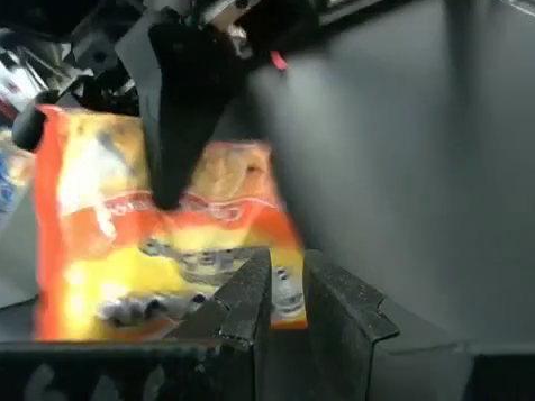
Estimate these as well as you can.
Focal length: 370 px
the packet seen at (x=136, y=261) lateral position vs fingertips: 5.4 cm left.
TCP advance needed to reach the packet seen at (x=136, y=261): 2.3 cm.
